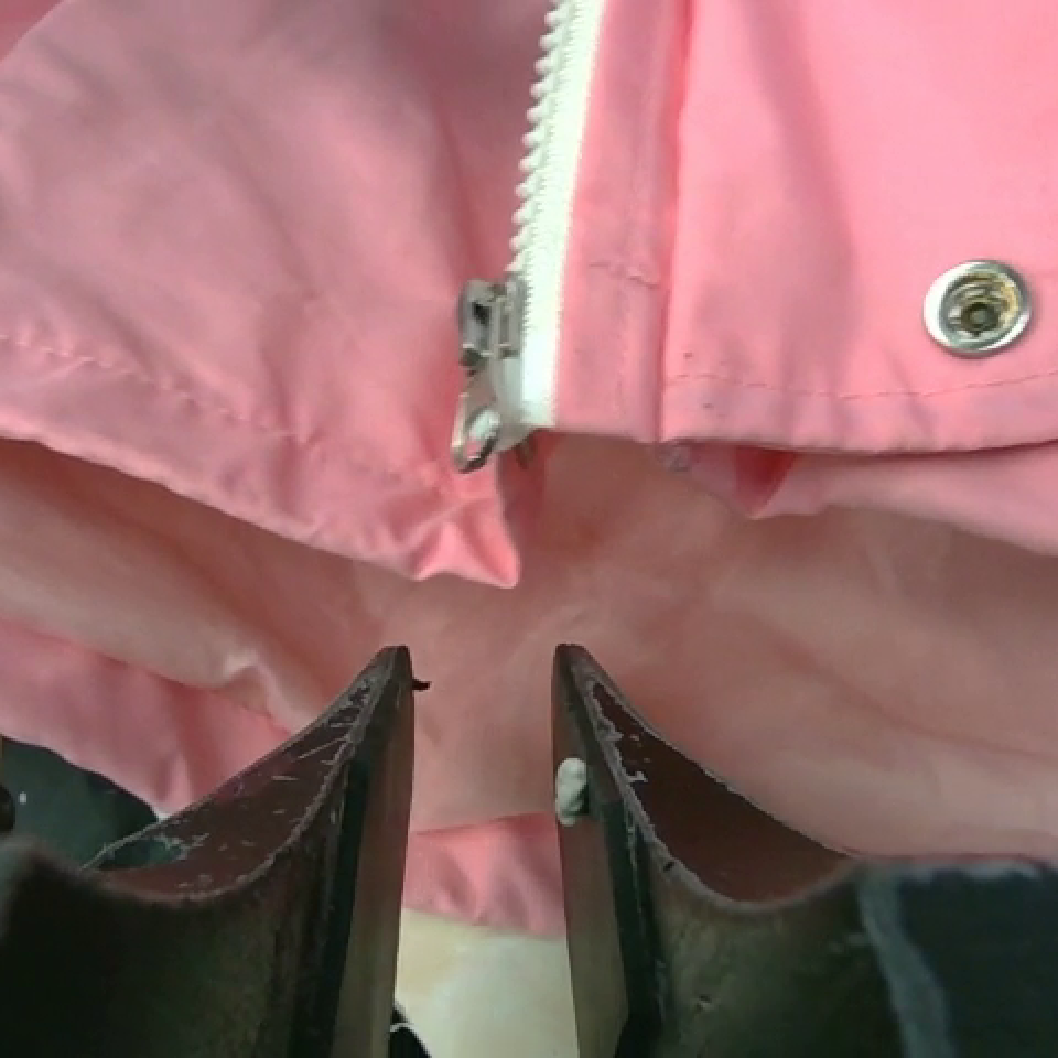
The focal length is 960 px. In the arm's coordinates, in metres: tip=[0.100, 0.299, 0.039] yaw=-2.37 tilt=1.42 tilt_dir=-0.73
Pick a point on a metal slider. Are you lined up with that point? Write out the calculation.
Metal slider: pixel (477, 382)
Where the gripper would land if lowered straight down: (537, 713)
Error right in the image: about 0.017 m, after correcting for the viewing angle (in raw pixels, the point is left of the landing spot)
Error up in the image: about 0.019 m
Image right, in the arm's axes = (cos(yaw), sin(yaw)) = (cos(-2.37), sin(-2.37)) = (-0.717, -0.697)
Image up, in the arm's axes = (-sin(yaw), cos(yaw)) = (0.697, -0.717)
Move = error right * image right + error up * image up = 0.017 * (-0.717, -0.697) + 0.019 * (0.697, -0.717) = (0.001, -0.025) m
Target = tip + move = (0.100, 0.299) + (0.001, -0.025) = (0.101, 0.274) m
Length of the move = sqrt(0.001^2 + (-0.025)^2) = 0.025 m
Lined up (within 0.02 m)? 0.025 >= 0.02, so no
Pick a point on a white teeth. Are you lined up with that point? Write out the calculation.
White teeth: pixel (547, 133)
Where the gripper would land if lowered straight down: (537, 713)
Error right in the image: about 0.030 m
Error up in the image: about 0.046 m
Image right, in the arm's axes = (cos(yaw), sin(yaw)) = (cos(-2.37), sin(-2.37)) = (-0.717, -0.697)
Image up, in the arm's axes = (-sin(yaw), cos(yaw)) = (0.697, -0.717)
Move = error right * image right + error up * image up = 0.030 * (-0.717, -0.697) + 0.046 * (0.697, -0.717) = (0.011, -0.054) m
Target = tip + move = (0.100, 0.299) + (0.011, -0.054) = (0.111, 0.245) m
Length of the move = sqrt(0.011^2 + (-0.054)^2) = 0.055 m
Lined up (within 0.02 m)? 0.055 >= 0.02, so no
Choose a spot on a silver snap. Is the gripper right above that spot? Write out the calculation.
Silver snap: pixel (979, 307)
Where the gripper would land if lowered straight down: (537, 713)
Error right in the image: about 0.075 m
Error up in the image: about 0.018 m
Image right, in the arm's axes = (cos(yaw), sin(yaw)) = (cos(-2.37), sin(-2.37)) = (-0.717, -0.697)
Image up, in the arm's axes = (-sin(yaw), cos(yaw)) = (0.697, -0.717)
Move = error right * image right + error up * image up = 0.075 * (-0.717, -0.697) + 0.018 * (0.697, -0.717) = (-0.041, -0.065) m
Target = tip + move = (0.100, 0.299) + (-0.041, -0.065) = (0.059, 0.234) m
Length of the move = sqrt((-0.041)^2 + (-0.065)^2) = 0.077 m
Lined up (within 0.02 m)? 0.077 >= 0.02, so no
